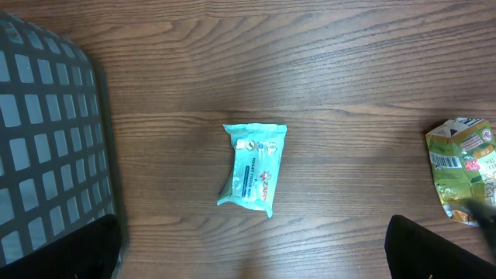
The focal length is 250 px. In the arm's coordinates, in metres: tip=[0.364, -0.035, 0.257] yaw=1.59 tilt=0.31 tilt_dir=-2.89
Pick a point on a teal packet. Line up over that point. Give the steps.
Teal packet: at (257, 139)
Going straight down, the gripper lands at: (262, 136)
Offset right in the image: about -0.006 m
Offset up in the image: about -0.004 m
Image right, in the arm's axes = (cos(yaw), sin(yaw)) = (cos(1.59), sin(1.59)) = (-0.019, 1.000)
Image up, in the arm's axes = (-sin(yaw), cos(yaw)) = (-1.000, -0.019)
Move = offset right * image right + offset up * image up = -0.006 * (-0.019, 1.000) + (-0.004) * (-1.000, -0.019) = (0.004, -0.006) m
Target = tip + move = (0.364, -0.035) + (0.004, -0.006) = (0.368, -0.041) m
Distance to move = sqrt(0.004^2 + (-0.006)^2) = 0.007 m
Already lined up (within 0.02 m)? 0.007 < 0.02, so yes
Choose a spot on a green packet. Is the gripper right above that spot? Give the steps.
Green packet: at (460, 140)
Going straight down, the gripper lands at: (262, 136)
Offset right in the image: about 0.236 m
Offset up in the image: about 0.004 m
Image right, in the arm's axes = (cos(yaw), sin(yaw)) = (cos(1.59), sin(1.59)) = (-0.019, 1.000)
Image up, in the arm's axes = (-sin(yaw), cos(yaw)) = (-1.000, -0.019)
Move = offset right * image right + offset up * image up = 0.236 * (-0.019, 1.000) + 0.004 * (-1.000, -0.019) = (-0.008, 0.236) m
Target = tip + move = (0.364, -0.035) + (-0.008, 0.236) = (0.356, 0.201) m
Distance to move = sqrt((-0.008)^2 + 0.236^2) = 0.236 m
Lined up (within 0.02 m)? 0.236 >= 0.02, so no
